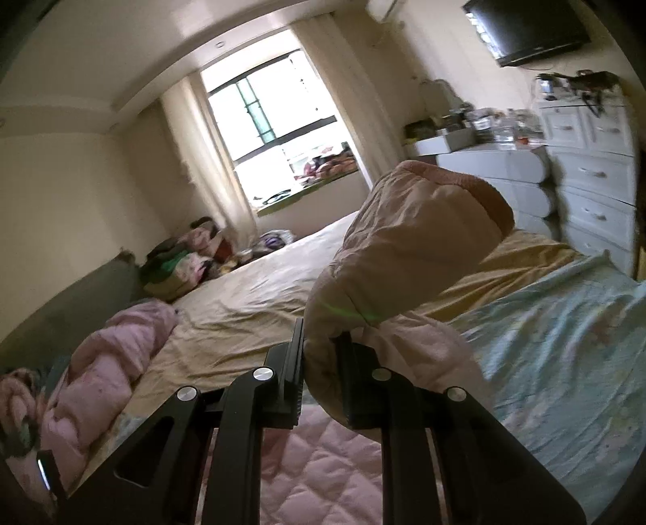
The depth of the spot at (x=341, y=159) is 248.6 centimeters.
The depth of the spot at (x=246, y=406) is 6.0 centimeters.
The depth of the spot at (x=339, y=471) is 24.3 centimeters.
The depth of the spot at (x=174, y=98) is 193.6 centimeters.
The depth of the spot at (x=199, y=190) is 232.0 centimeters.
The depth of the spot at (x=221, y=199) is 234.2 centimeters.
